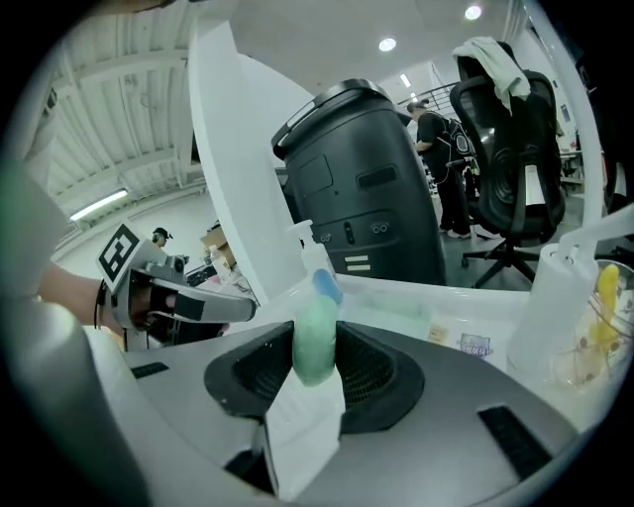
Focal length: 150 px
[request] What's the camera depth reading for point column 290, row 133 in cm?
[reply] The depth is 47.9 cm.
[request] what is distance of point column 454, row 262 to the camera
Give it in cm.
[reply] 89.6 cm, roughly.
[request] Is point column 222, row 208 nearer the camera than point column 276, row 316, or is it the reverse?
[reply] Point column 276, row 316, it seems.
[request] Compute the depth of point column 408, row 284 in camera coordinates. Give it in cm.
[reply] It's roughly 21.6 cm from the lens.
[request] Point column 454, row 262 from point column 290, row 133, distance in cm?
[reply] 132.2 cm or so.
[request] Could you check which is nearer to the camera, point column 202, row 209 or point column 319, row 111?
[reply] Pretty sure it's point column 319, row 111.
